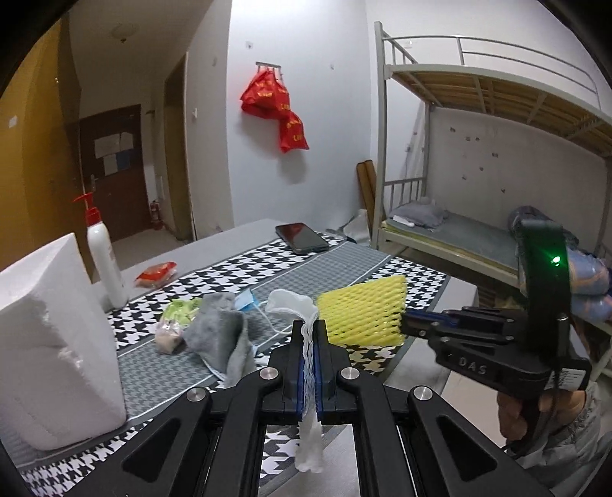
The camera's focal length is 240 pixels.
Seen from the camera, the point at (330, 269) lies at a depth of 0.42 m.
Measured in 3D, the distance from the point at (375, 135) to the point at (330, 269) is 2.30 m.
Comparing how far the point at (116, 253) and the point at (425, 219) are from the camera, the nearer is the point at (425, 219).
The point at (290, 132) appears at a camera distance of 1.38 m.
The camera sees the point at (375, 135) at a depth of 2.13 m.
